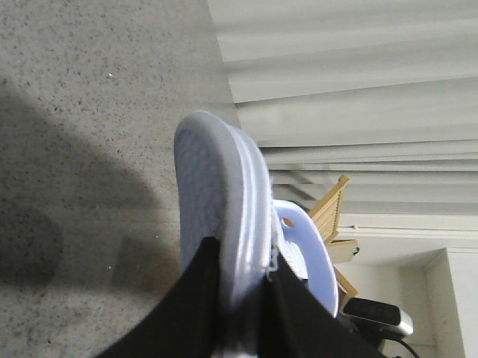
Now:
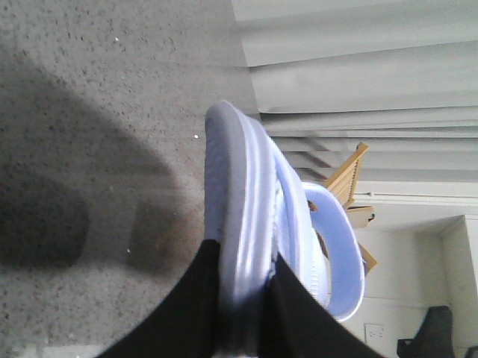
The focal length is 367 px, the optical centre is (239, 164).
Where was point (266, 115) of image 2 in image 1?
hidden
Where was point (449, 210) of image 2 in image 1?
[432, 245]
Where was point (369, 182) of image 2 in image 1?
[353, 215]
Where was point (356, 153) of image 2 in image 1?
[338, 185]
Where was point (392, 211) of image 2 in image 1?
[376, 245]
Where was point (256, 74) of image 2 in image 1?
[242, 109]
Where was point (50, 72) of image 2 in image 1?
[49, 101]
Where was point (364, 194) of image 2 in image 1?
[348, 227]
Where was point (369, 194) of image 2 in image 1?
[353, 227]
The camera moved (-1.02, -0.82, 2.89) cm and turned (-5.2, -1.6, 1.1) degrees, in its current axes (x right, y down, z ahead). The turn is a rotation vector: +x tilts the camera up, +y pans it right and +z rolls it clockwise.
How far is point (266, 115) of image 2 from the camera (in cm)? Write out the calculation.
In image 1: hidden, so can't triangulate
Estimated depth ~ 101.0 cm
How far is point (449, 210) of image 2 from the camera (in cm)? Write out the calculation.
In image 1: (432, 245)
Lens distortion: small
Without the rotation = (432, 245) rotated by (5.2, 1.6, -1.1) degrees = (443, 208)
Shift in x = 443 - 449 = -6 px, too small to triangulate
Estimated depth ~ 149.7 cm
